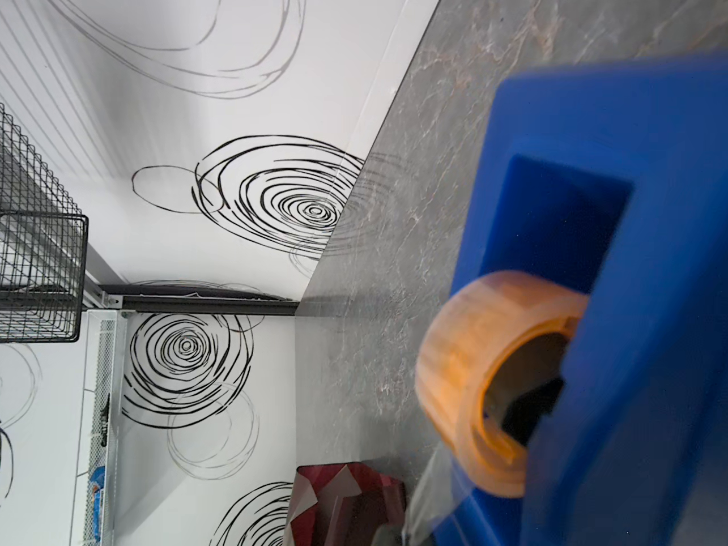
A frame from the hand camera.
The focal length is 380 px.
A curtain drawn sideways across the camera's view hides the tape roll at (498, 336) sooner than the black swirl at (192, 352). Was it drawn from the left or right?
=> Right
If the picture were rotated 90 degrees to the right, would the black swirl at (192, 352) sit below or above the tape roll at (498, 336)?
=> Above
